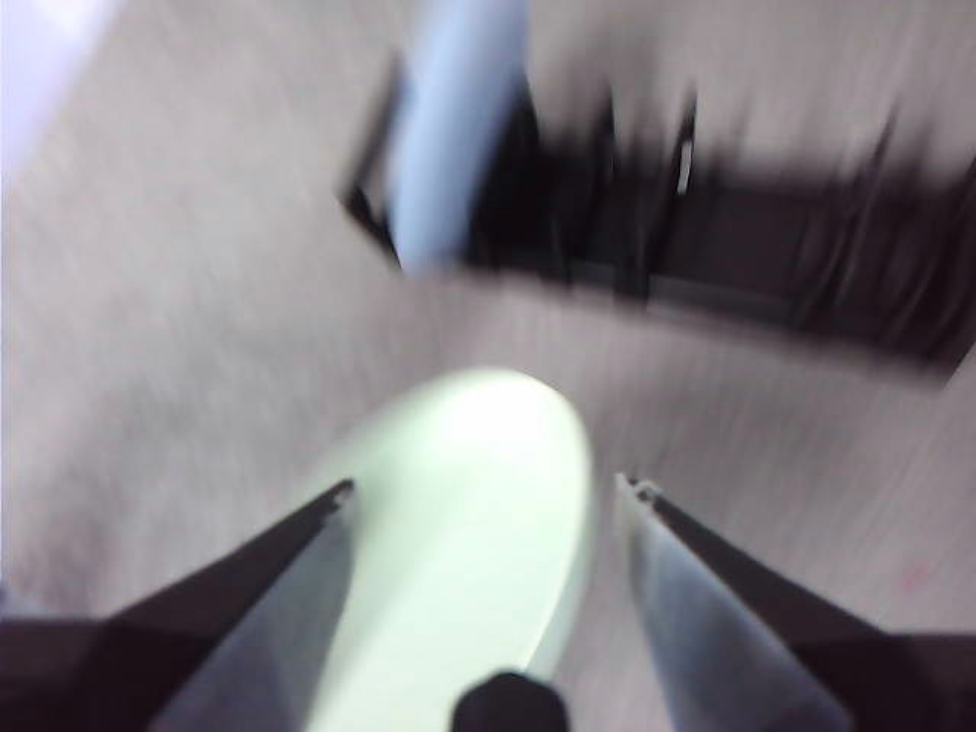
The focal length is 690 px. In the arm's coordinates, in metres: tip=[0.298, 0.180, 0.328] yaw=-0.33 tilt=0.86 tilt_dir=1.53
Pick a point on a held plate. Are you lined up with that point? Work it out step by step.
Held plate: pixel (465, 534)
Spot straight below the gripper: (663, 628)
Offset right in the image ≈ -0.064 m
Offset up in the image ≈ 0.027 m
Image right, in the arm's axes = (cos(yaw), sin(yaw)) = (cos(-0.33), sin(-0.33)) = (0.946, -0.324)
Image up, in the arm's axes = (-sin(yaw), cos(yaw)) = (0.324, 0.946)
Move = offset right * image right + offset up * image up = -0.064 * (0.946, -0.324) + 0.027 * (0.324, 0.946) = (-0.052, 0.046) m
New position = tip + move = (0.298, 0.180) + (-0.052, 0.046) = (0.246, 0.226) m
Distance to move = sqrt((-0.052)^2 + 0.046^2) = 0.069 m
Lined up (within 0.02 m)? 0.069 >= 0.02, so no
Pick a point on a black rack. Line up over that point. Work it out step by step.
Black rack: pixel (687, 229)
Spot straight below the gripper: (663, 628)
Offset right in the image ≈ 0.043 m
Offset up in the image ≈ 0.255 m
Image right, in the arm's axes = (cos(yaw), sin(yaw)) = (cos(-0.33), sin(-0.33)) = (0.946, -0.324)
Image up, in the arm's axes = (-sin(yaw), cos(yaw)) = (0.324, 0.946)
Move = offset right * image right + offset up * image up = 0.043 * (0.946, -0.324) + 0.255 * (0.324, 0.946) = (0.123, 0.227) m
New position = tip + move = (0.298, 0.180) + (0.123, 0.227) = (0.421, 0.407) m
Distance to move = sqrt(0.123^2 + 0.227^2) = 0.258 m
Already lined up (within 0.02 m)? 0.258 >= 0.02, so no
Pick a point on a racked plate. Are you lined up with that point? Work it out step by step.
Racked plate: pixel (458, 131)
Spot straight below the gripper: (663, 628)
Offset right in the image ≈ -0.067 m
Offset up in the image ≈ 0.237 m
Image right, in the arm's axes = (cos(yaw), sin(yaw)) = (cos(-0.33), sin(-0.33)) = (0.946, -0.324)
Image up, in the arm's axes = (-sin(yaw), cos(yaw)) = (0.324, 0.946)
Move = offset right * image right + offset up * image up = -0.067 * (0.946, -0.324) + 0.237 * (0.324, 0.946) = (0.013, 0.246) m
New position = tip + move = (0.298, 0.180) + (0.013, 0.246) = (0.311, 0.426) m
Distance to move = sqrt(0.013^2 + 0.246^2) = 0.246 m
Lined up (within 0.02 m)? 0.246 >= 0.02, so no
